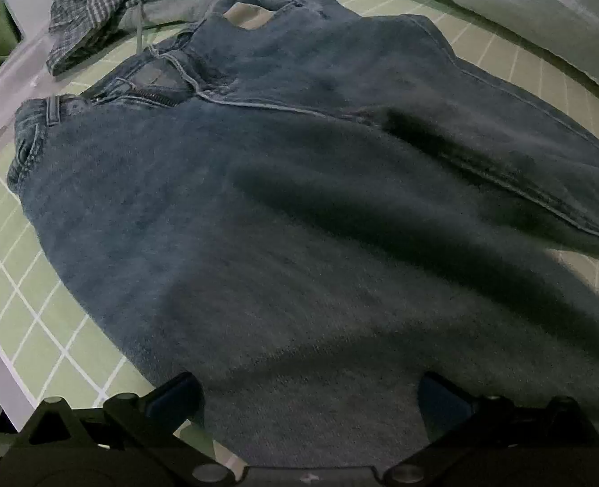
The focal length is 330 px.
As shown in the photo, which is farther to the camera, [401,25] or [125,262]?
[401,25]

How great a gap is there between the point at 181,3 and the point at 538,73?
44.1cm

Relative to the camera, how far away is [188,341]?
0.139 m

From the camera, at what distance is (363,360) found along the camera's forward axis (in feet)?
0.447

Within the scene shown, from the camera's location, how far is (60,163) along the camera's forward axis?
0.176m

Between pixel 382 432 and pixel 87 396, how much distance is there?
0.150 meters

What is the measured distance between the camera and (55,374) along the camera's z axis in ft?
0.460

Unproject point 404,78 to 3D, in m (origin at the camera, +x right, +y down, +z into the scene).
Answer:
(0.077, -0.125, 0.218)

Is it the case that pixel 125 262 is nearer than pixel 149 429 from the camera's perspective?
No

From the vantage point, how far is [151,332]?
0.140 m

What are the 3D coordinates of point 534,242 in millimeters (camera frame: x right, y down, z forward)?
(140, -4, 162)

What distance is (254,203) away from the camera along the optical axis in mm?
168

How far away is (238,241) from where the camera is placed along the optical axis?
0.523ft

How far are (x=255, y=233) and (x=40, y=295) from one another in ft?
0.489

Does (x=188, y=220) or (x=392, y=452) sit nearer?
(x=392, y=452)

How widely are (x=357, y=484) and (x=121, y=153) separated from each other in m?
0.210

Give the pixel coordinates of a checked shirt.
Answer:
(99, 21)

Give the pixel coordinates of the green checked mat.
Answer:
(19, 312)

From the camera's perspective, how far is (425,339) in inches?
5.36
